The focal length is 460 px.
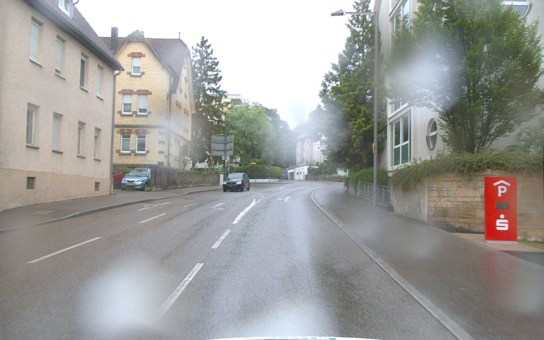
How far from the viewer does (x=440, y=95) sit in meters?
15.0

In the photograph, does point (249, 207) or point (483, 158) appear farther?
point (249, 207)

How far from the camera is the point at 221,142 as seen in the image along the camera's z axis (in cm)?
4851

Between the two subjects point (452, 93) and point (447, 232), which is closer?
point (447, 232)

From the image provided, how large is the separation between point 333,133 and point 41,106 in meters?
15.2

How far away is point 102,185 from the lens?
23444mm

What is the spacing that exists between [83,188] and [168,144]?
17849 millimetres

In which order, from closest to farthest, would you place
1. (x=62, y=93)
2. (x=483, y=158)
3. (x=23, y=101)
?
(x=483, y=158) → (x=23, y=101) → (x=62, y=93)

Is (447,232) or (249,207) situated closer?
(447,232)

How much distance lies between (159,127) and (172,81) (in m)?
5.07

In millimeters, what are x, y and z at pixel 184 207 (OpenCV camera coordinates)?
(-3857, 1625, 19168)

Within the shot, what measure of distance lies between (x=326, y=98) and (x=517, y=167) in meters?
17.1

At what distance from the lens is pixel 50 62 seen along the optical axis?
59.1 ft

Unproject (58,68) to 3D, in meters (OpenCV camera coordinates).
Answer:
(-9.05, -3.89, 18.97)

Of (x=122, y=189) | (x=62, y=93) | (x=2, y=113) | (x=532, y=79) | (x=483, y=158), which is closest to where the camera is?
(x=483, y=158)

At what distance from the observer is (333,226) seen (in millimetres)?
13262

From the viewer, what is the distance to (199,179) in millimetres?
40848

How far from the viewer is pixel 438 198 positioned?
1281 centimetres

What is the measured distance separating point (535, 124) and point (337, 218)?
799cm

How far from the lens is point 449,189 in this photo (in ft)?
41.2

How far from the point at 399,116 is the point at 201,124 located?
34110mm

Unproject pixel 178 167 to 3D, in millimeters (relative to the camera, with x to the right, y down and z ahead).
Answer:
(-9041, -20, 42346)

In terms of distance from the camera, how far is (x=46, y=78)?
17.8m
